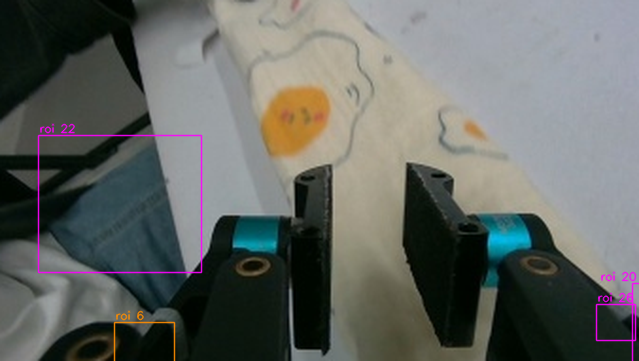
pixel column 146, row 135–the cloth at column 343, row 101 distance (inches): 57.0
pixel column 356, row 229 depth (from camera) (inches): 5.9
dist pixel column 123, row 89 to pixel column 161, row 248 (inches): 64.1
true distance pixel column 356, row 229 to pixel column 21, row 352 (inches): 9.9
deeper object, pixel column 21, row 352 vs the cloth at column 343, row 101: pixel column 21, row 352
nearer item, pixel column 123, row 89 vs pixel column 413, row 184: pixel column 413, row 184
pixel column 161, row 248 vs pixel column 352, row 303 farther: pixel column 161, row 248
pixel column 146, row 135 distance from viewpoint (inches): 58.5
